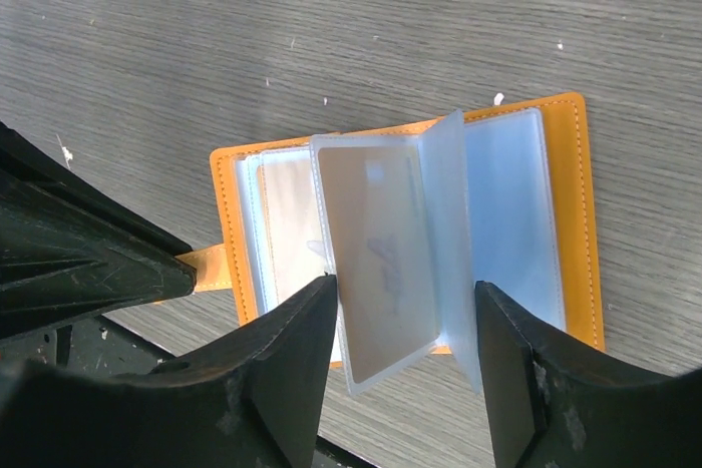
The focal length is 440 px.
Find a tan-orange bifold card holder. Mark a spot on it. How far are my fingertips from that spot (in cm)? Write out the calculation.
Where the fingertips would meet: at (401, 291), depth ≈ 14.9 cm
Tan-orange bifold card holder: at (430, 205), depth ≈ 16.4 cm
Forward = object depth − fingertip depth = 16.4 − 14.9 = 1.5 cm
Right of the fingertips ≈ 1.1 cm
Down from the fingertips ≈ -3.1 cm
Total distance = √(forward² + right² + down²) = √(1.5² + 1.1² + (-3.1)²) = 3.6 cm
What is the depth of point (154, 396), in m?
0.046
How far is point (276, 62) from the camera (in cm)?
20.8
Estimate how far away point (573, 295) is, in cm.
16.9
